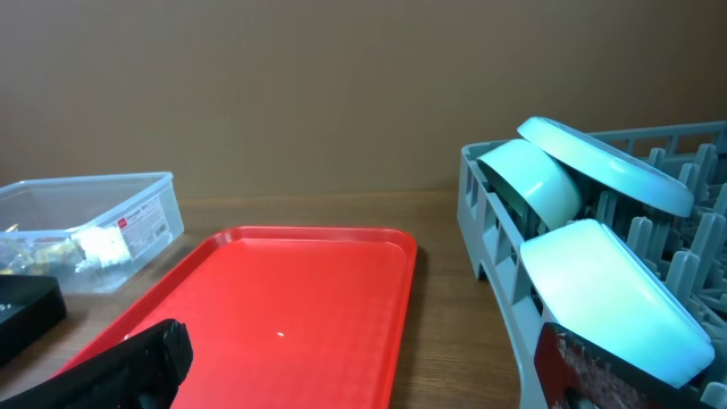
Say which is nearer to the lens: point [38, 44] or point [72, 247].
point [72, 247]
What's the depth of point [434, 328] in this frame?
roughly 0.343 m
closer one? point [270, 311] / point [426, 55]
point [270, 311]
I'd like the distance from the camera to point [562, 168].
roughly 0.347 m
